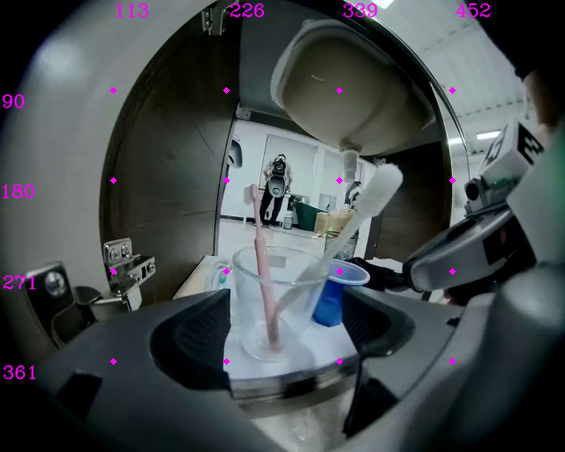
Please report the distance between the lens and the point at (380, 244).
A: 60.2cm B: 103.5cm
A: 60.2cm

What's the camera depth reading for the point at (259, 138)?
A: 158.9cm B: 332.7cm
B: 332.7cm

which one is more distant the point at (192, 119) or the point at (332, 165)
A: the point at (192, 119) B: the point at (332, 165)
B: the point at (332, 165)

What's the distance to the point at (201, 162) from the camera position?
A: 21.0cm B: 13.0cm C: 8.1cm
A: 21.0cm

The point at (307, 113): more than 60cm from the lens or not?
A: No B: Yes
A: No

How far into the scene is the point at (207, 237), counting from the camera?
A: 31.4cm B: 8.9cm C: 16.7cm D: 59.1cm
A: 31.4cm

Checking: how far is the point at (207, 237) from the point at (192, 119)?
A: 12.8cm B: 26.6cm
B: 26.6cm

